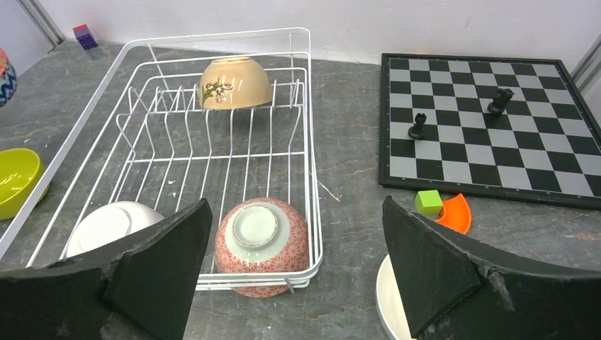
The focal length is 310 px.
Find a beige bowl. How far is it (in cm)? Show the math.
Location: (234, 81)
Edges: (200, 86), (268, 80)
Size in the image = √((268 - 200)² + (86 - 80)²) = 68 px
Physical size ≈ 9.9 cm
Depth = focal length · physical size / size in the image = 310 · 9.9 / 68 = 45.1 cm
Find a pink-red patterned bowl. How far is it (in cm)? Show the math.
Location: (261, 239)
Edges: (216, 236), (307, 234)
Size in the image = √((307 - 216)² + (236 - 234)²) = 91 px
Physical size ≈ 9.9 cm
Depth = focal length · physical size / size in the image = 310 · 9.9 / 91 = 33.7 cm
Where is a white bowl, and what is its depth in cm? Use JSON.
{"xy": [122, 217], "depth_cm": 33.6}
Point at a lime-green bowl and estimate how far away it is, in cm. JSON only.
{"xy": [21, 166], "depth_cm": 47.1}
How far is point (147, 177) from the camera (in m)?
0.474
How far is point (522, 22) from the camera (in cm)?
52.1
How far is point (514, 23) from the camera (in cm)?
52.5
